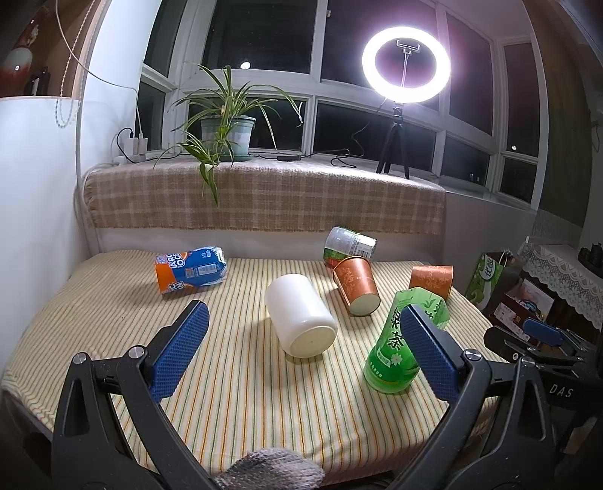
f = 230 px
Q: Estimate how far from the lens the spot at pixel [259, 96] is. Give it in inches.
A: about 40.9 inches
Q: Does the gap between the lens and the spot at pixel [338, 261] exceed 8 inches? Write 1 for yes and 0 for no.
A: 1
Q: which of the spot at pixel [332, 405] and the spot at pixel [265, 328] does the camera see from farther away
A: the spot at pixel [265, 328]
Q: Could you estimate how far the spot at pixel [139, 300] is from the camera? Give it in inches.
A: about 12.3 inches
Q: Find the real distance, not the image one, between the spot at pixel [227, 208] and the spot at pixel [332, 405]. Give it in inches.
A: about 16.0 inches
